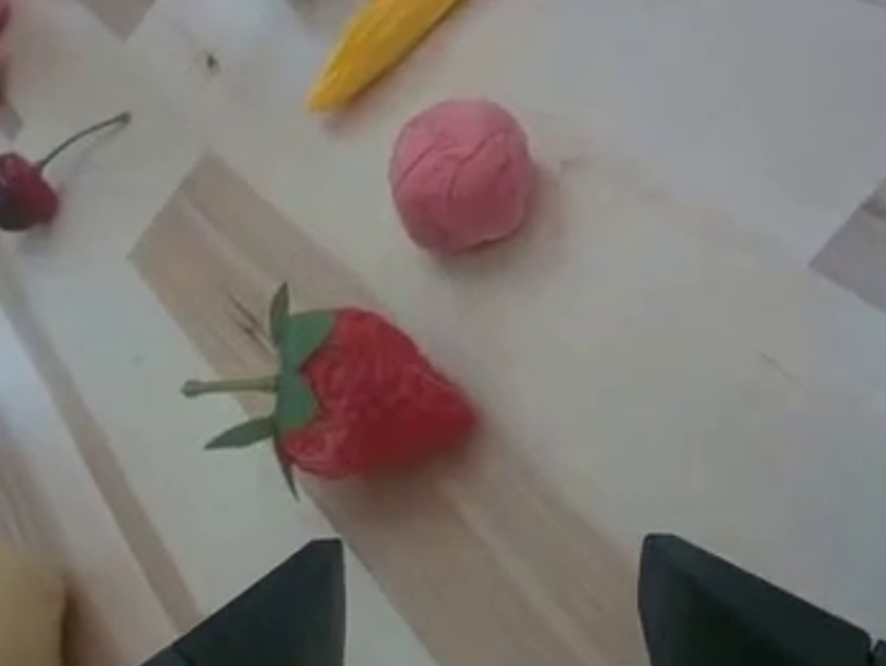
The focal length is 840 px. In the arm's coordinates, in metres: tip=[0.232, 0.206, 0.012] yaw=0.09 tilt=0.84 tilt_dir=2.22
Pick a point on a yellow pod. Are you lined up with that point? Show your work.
Yellow pod: pixel (393, 21)
Where the gripper would land if lowered vertically: (583, 594)
Offset right in the image ≈ -0.035 m
Offset up in the image ≈ 0.130 m
Image right, in the arm's axes = (cos(yaw), sin(yaw)) = (cos(0.09), sin(0.09)) = (0.996, 0.090)
Image up, in the arm's axes = (-sin(yaw), cos(yaw)) = (-0.090, 0.996)
Move = offset right × image right + offset up × image up = -0.035 × (0.996, 0.090) + 0.130 × (-0.090, 0.996) = (-0.047, 0.126) m
Target = tip + move = (0.232, 0.206) + (-0.047, 0.126) = (0.185, 0.332) m
Length of the move = √((-0.047)² + 0.126²) = 0.134 m
Lined up (within 0.02 m)? 0.134 ≥ 0.02, so no
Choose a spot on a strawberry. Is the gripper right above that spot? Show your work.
Strawberry: pixel (359, 400)
Where the gripper would land if lowered vertically: (583, 594)
Offset right in the image ≈ -0.030 m
Offset up in the image ≈ 0.032 m
Image right, in the arm's axes = (cos(yaw), sin(yaw)) = (cos(0.09), sin(0.09)) = (0.996, 0.090)
Image up, in the arm's axes = (-sin(yaw), cos(yaw)) = (-0.090, 0.996)
Move = offset right × image right + offset up × image up = -0.030 × (0.996, 0.090) + 0.032 × (-0.090, 0.996) = (-0.033, 0.029) m
Target = tip + move = (0.232, 0.206) + (-0.033, 0.029) = (0.199, 0.235) m
Length of the move = √((-0.033)² + 0.029²) = 0.044 m
Lined up (within 0.02 m)? 0.044 ≥ 0.02, so no
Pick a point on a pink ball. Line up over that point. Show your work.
Pink ball: pixel (459, 175)
Where the gripper would land if lowered vertically: (583, 594)
Offset right in the image ≈ -0.012 m
Offset up in the image ≈ 0.073 m
Image right, in the arm's axes = (cos(yaw), sin(yaw)) = (cos(0.09), sin(0.09)) = (0.996, 0.090)
Image up, in the arm's axes = (-sin(yaw), cos(yaw)) = (-0.090, 0.996)
Move = offset right × image right + offset up × image up = -0.012 × (0.996, 0.090) + 0.073 × (-0.090, 0.996) = (-0.019, 0.072) m
Target = tip + move = (0.232, 0.206) + (-0.019, 0.072) = (0.213, 0.278) m
Length of the move = √((-0.019)² + 0.072²) = 0.074 m
Lined up already (within 0.02 m)? 0.074 ≥ 0.02, so no
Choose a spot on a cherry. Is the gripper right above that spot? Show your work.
Cherry: pixel (14, 190)
Where the gripper would land if lowered vertically: (583, 594)
Offset right in the image ≈ -0.167 m
Offset up in the image ≈ 0.128 m
Image right, in the arm's axes = (cos(yaw), sin(yaw)) = (cos(0.09), sin(0.09)) = (0.996, 0.090)
Image up, in the arm's axes = (-sin(yaw), cos(yaw)) = (-0.090, 0.996)
Move = offset right × image right + offset up × image up = -0.167 × (0.996, 0.090) + 0.128 × (-0.090, 0.996) = (-0.178, 0.112) m
Target = tip + move = (0.232, 0.206) + (-0.178, 0.112) = (0.054, 0.318) m
Length of the move = √((-0.178)² + 0.112²) = 0.210 m
Lined up (within 0.02 m)? 0.210 ≥ 0.02, so no
